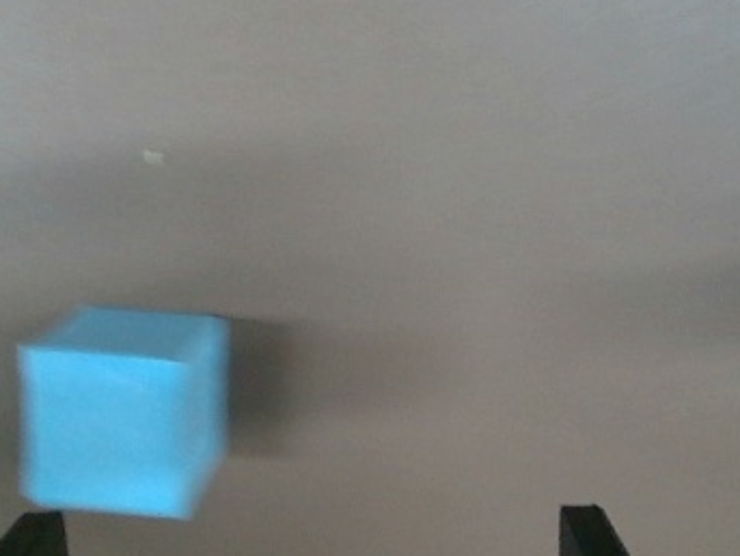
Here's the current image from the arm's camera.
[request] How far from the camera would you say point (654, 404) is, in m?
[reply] 0.360 m
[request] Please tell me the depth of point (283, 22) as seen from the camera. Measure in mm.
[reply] 326 mm
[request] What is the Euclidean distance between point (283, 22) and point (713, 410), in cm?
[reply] 24.2 cm
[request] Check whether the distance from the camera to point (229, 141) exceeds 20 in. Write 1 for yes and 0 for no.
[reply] 0
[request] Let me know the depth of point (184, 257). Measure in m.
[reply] 0.353 m
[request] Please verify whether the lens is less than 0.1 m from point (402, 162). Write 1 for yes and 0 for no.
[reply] 0
